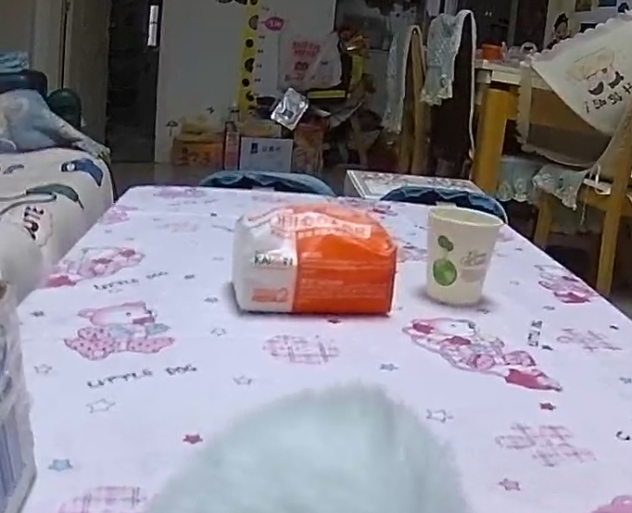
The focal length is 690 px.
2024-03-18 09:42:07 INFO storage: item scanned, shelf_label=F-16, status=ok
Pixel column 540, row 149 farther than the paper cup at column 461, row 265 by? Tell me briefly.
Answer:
The gap is 167.9 cm.
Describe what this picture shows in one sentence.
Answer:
A table with a pink and white cartoon-patterned cloth holds a few items, including a fuzzy pale object in the foreground, in a cluttered room with a sofa on the left and wooden furniture on the right.
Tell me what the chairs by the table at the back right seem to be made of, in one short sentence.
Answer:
They seem to be made of wood.
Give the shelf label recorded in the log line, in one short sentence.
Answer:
The shelf label is F-16.
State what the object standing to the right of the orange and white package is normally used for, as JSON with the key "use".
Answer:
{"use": "holding drinks"}
